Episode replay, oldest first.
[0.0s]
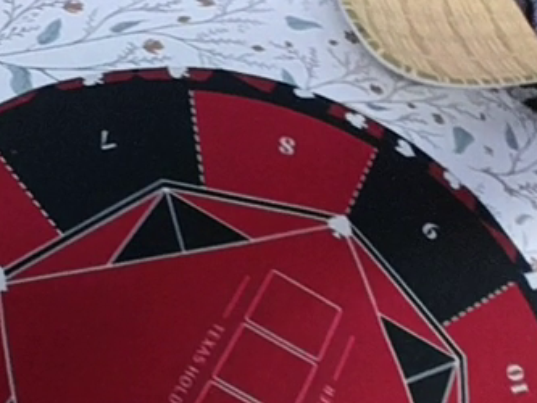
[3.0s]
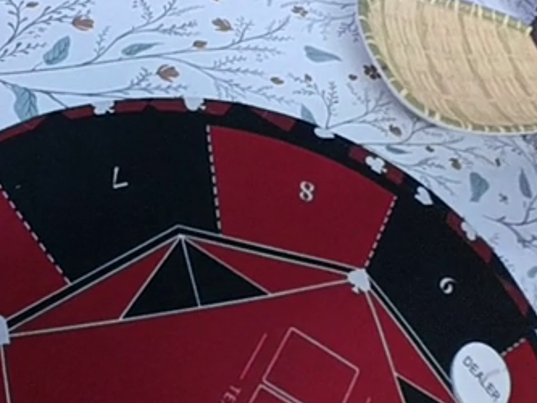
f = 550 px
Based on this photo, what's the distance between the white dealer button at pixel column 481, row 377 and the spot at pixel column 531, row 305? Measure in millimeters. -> 83 mm.
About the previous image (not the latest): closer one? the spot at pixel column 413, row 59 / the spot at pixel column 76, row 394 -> The spot at pixel column 76, row 394.
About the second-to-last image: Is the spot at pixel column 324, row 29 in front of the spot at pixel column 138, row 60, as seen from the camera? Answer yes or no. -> No.
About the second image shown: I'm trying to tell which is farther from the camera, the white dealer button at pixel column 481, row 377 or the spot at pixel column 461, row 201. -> The spot at pixel column 461, row 201.
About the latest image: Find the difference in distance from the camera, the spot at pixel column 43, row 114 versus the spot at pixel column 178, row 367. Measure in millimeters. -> 50 mm.
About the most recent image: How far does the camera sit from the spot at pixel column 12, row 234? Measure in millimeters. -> 261 mm.
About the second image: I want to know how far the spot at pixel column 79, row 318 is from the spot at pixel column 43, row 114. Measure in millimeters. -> 129 mm.
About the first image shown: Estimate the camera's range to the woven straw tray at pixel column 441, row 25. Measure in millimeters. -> 477 mm.
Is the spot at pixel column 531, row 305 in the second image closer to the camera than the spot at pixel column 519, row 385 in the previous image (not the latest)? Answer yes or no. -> No.
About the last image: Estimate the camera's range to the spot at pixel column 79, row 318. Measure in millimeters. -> 252 mm.
